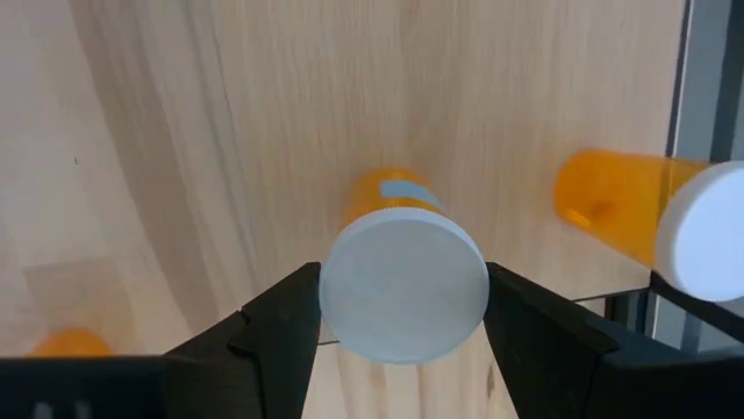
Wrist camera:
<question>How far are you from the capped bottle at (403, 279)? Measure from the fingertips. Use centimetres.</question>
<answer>1.4</answer>
